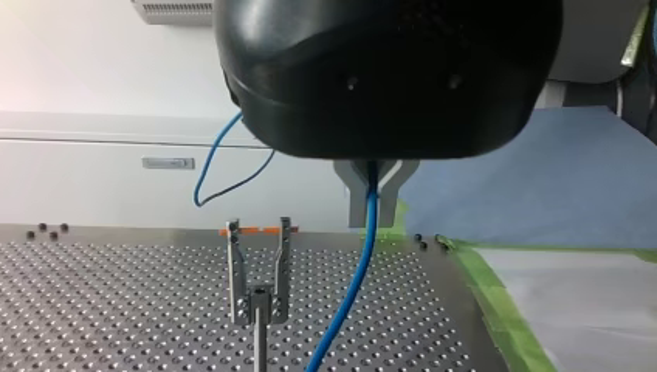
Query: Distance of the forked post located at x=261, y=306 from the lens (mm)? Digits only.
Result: 269
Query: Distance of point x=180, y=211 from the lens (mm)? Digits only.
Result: 1147
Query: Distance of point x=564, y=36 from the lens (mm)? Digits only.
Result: 1072
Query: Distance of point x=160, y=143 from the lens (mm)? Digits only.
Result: 1090
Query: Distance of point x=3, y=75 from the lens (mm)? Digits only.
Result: 1241
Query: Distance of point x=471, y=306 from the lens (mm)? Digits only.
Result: 509
